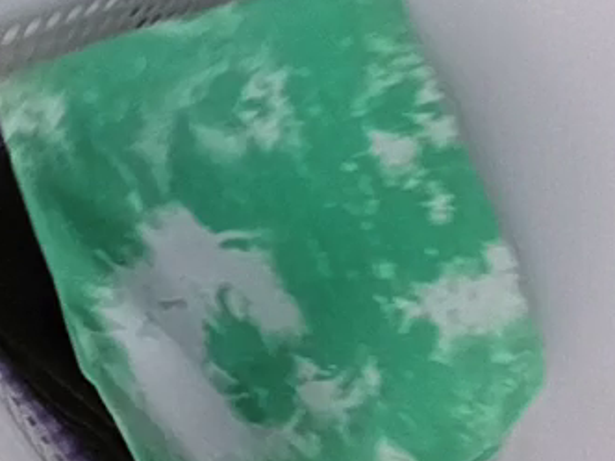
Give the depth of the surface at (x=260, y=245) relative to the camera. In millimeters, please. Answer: Somewhere near 253 mm.
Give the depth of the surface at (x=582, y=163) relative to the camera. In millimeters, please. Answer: Somewhere near 290 mm.
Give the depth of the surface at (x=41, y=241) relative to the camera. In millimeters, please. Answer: Somewhere near 190 mm.
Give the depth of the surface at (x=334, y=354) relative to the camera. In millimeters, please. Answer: Somewhere near 270 mm.
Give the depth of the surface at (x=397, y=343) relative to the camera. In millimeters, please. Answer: Somewhere near 298 mm.
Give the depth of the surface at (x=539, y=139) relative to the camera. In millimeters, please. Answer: Somewhere near 299 mm.
